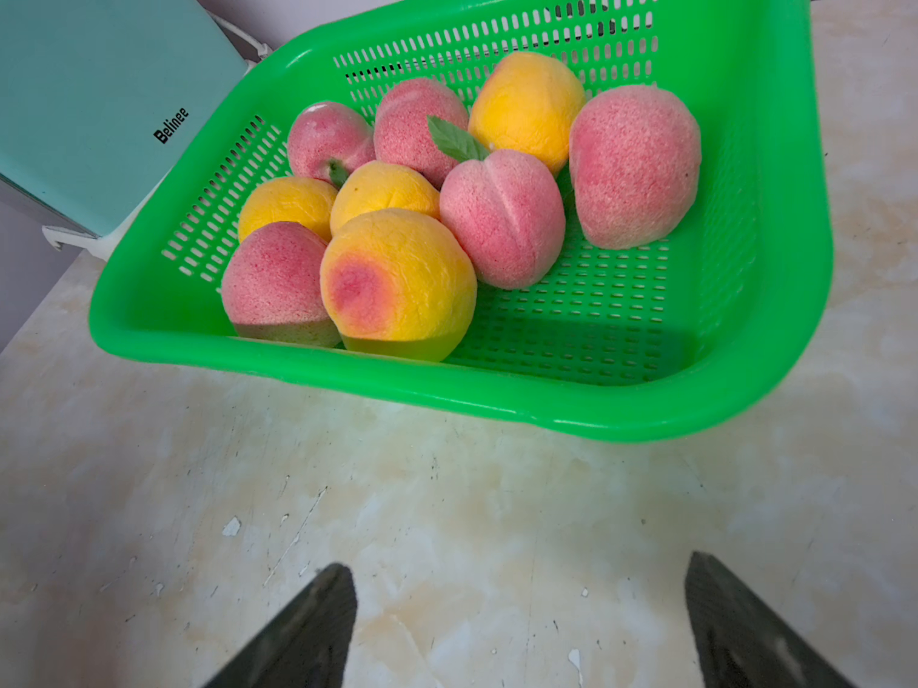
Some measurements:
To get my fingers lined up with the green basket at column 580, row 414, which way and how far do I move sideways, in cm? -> Estimate: 1.8 cm right.
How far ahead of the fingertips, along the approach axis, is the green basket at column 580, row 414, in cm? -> The green basket at column 580, row 414 is 4.8 cm ahead.
